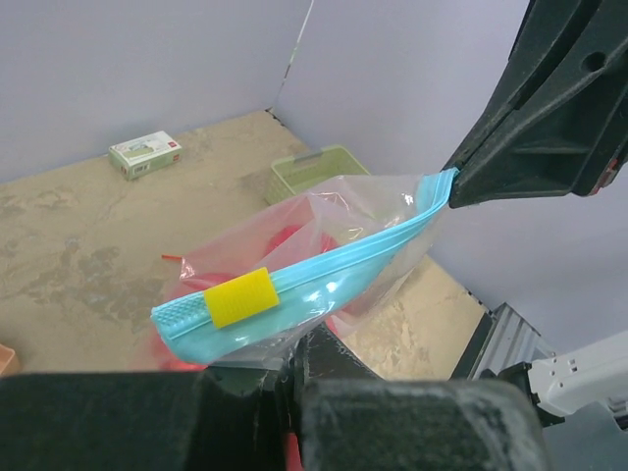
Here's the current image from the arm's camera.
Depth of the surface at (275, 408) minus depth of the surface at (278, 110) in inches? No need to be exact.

-37

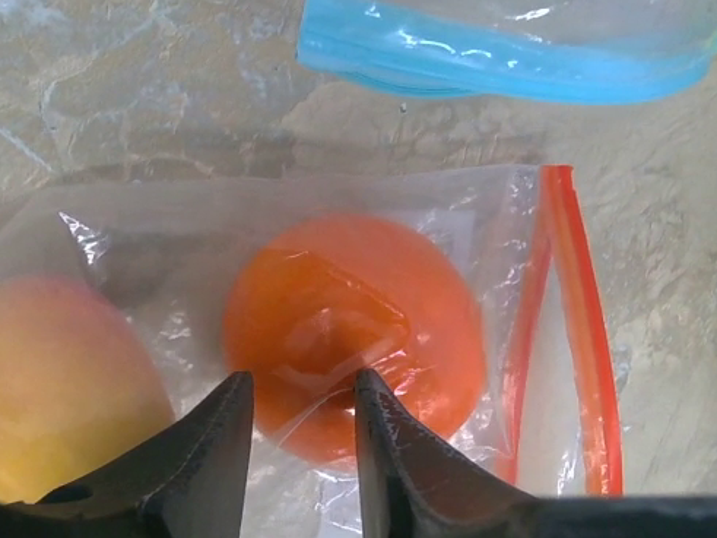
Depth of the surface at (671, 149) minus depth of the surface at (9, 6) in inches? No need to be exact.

5

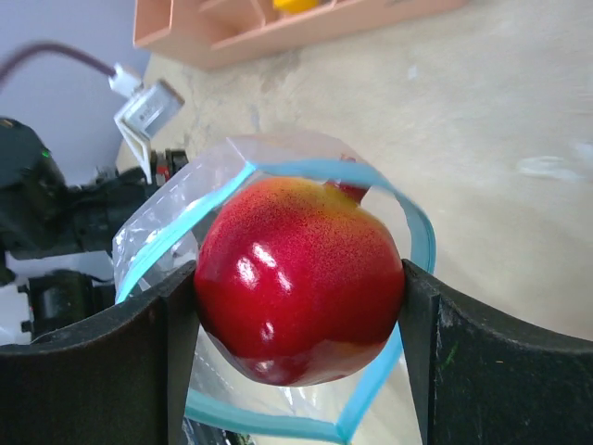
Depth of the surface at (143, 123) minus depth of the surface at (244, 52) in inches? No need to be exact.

-4

